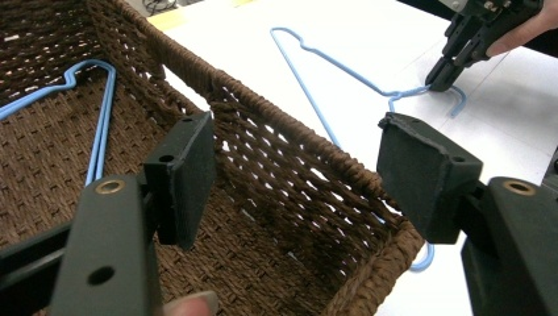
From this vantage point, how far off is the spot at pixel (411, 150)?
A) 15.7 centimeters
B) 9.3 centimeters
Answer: B
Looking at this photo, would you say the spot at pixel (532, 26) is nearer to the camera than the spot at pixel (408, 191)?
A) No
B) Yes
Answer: A
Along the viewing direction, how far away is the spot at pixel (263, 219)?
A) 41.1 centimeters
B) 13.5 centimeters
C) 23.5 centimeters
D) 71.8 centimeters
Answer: C
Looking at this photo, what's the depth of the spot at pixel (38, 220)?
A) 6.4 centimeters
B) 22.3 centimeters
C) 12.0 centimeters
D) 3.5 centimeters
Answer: B
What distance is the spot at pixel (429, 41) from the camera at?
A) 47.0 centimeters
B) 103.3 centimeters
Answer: A
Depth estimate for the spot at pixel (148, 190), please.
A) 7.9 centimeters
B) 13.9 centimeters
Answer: A
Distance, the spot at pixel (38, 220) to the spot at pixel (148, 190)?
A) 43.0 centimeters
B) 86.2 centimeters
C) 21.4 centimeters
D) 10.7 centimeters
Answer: C
